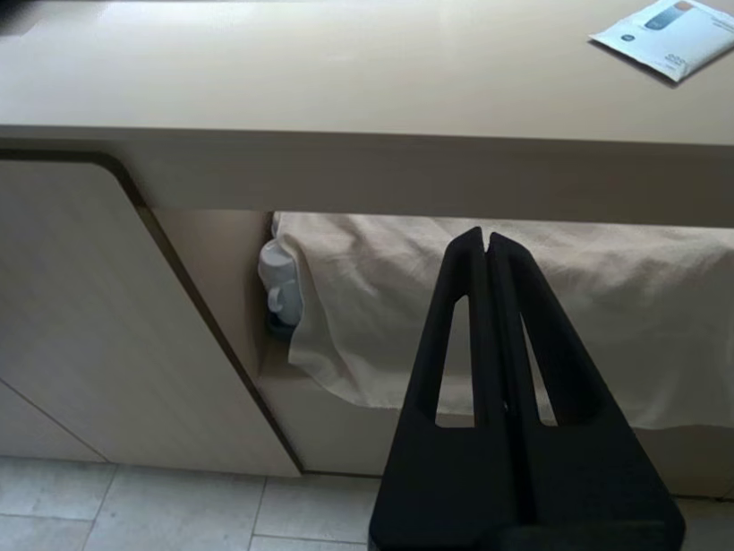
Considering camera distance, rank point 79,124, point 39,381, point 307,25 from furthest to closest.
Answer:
point 39,381, point 307,25, point 79,124

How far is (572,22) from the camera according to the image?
0.545m

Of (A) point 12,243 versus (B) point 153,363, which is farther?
(B) point 153,363

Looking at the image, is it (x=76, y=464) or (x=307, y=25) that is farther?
(x=76, y=464)

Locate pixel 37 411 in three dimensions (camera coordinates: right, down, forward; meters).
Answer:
(-0.559, 0.233, 1.076)

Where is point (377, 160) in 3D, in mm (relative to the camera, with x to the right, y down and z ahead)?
(10, -95, 493)

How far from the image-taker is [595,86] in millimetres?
482

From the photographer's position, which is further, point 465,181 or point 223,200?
point 223,200

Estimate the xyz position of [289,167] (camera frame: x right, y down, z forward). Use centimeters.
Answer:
(-6.5, -9.2, 51.7)

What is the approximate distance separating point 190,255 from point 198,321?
9.8 centimetres

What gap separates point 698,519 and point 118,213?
3.684 feet

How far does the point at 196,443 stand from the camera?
3.567 ft

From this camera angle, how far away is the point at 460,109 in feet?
1.570

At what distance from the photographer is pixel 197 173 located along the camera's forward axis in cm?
54.6

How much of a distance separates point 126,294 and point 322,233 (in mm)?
258

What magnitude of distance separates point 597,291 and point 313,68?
465 mm

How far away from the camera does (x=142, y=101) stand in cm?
53.3

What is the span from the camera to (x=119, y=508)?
4.070 ft

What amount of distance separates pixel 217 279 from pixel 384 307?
9.24 inches

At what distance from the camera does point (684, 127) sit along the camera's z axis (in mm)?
438

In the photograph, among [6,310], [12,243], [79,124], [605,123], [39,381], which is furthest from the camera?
[39,381]

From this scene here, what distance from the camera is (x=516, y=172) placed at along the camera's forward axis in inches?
18.81

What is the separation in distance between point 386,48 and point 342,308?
403mm
